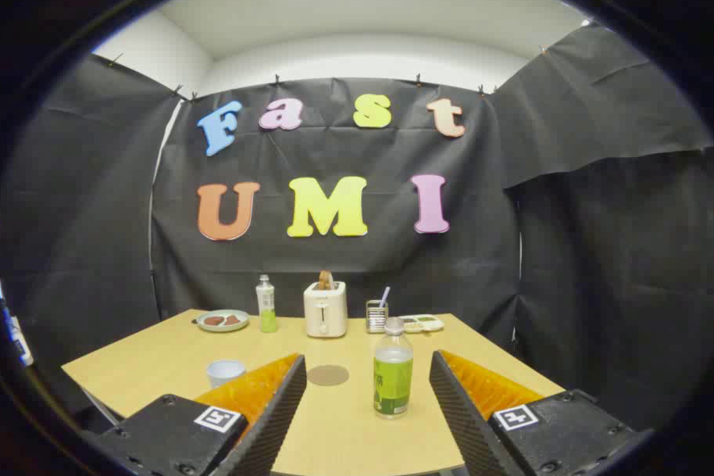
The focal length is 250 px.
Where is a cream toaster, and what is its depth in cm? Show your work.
Pixel: (325, 308)
Opposite edges: (304, 310), (346, 309)
Size in pixels = √((346 − 304)² + (310 − 309)²) = 42 px
Physical size ≈ 13.2 cm
Depth = focal length × physical size / size in pixels = 250 × 13.2 / 42 = 78.6 cm
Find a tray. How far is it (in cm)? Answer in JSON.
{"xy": [423, 323], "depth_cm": 81.3}
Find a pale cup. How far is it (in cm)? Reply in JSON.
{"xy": [225, 372], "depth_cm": 32.7}
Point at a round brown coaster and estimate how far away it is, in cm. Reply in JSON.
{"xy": [329, 374], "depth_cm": 51.0}
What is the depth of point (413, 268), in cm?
108.5
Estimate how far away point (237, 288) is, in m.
1.007
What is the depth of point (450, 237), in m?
1.085
